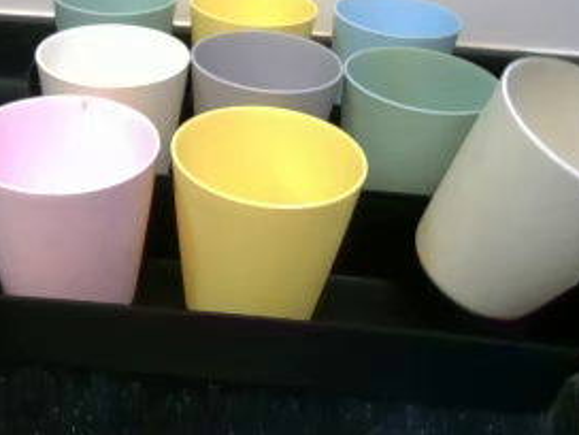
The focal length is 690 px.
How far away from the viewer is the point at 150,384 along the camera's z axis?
283mm

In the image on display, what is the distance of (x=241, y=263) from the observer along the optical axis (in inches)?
10.19

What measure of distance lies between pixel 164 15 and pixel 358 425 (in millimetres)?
266

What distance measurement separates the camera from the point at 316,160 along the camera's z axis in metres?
0.294

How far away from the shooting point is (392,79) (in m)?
0.380

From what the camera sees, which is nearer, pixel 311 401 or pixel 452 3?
pixel 311 401

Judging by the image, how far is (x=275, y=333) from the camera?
0.873ft

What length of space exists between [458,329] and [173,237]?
14.1cm

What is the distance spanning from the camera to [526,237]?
0.260 metres

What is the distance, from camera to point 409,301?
0.349 meters

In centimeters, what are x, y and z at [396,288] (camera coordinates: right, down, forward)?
(5.2, 3.5, 35.6)

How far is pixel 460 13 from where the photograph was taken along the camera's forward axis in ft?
1.600

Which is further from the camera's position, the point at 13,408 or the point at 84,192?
the point at 13,408

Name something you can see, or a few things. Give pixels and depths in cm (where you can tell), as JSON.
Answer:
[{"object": "yellow cup", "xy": [267, 207], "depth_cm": 24.1}, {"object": "grey cup", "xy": [267, 73]}, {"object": "white cup", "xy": [111, 73]}, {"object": "black tray", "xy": [267, 346], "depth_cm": 27.1}, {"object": "pink cup", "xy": [62, 197], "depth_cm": 23.0}, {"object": "blue cup", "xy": [394, 22]}]

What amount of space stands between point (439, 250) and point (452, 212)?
0.064ft

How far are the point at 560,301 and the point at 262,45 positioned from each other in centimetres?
19.0

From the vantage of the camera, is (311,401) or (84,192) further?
(311,401)

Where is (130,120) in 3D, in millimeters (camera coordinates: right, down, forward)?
(-65, -40, 276)
